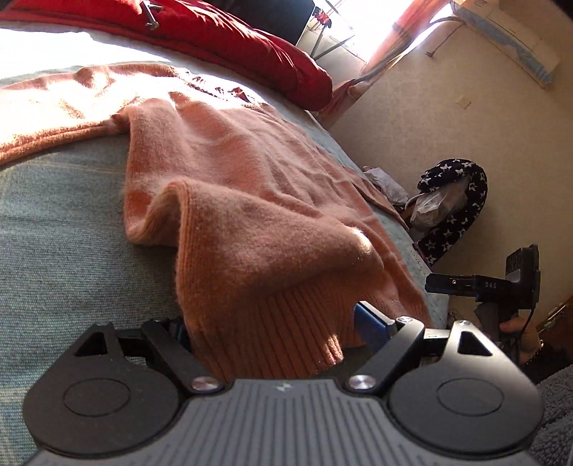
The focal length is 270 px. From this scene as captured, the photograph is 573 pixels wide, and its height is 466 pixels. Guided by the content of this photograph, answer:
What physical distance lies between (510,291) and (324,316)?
0.295 m

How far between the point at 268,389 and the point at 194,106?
0.338m

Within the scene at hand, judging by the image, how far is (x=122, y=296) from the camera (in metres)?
0.123

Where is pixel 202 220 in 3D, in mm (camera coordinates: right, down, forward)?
(-35, -9, 111)

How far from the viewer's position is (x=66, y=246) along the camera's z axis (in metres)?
0.112

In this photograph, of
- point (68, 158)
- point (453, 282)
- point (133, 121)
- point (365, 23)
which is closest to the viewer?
point (68, 158)

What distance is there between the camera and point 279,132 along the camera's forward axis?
456mm

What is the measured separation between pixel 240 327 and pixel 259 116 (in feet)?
1.429

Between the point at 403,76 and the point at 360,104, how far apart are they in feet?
1.439

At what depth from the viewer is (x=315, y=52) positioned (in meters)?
2.101

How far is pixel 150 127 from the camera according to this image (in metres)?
0.177

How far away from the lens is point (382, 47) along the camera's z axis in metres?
1.570

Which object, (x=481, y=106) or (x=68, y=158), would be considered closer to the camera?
(x=68, y=158)

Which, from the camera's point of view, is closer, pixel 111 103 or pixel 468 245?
pixel 111 103

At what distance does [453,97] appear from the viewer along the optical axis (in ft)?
4.553

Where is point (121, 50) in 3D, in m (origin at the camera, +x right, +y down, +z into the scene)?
(-0.294, -0.346, 0.320)

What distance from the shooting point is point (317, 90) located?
0.882 m

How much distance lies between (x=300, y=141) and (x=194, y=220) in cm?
42.3

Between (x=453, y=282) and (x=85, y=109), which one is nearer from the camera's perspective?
(x=85, y=109)

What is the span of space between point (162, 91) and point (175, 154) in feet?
0.568

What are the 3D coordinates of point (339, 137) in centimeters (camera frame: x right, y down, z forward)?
(43.9, -82.8, 197.2)

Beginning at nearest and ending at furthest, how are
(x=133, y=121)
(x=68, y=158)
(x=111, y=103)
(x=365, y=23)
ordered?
(x=68, y=158)
(x=133, y=121)
(x=111, y=103)
(x=365, y=23)

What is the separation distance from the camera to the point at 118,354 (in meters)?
0.066
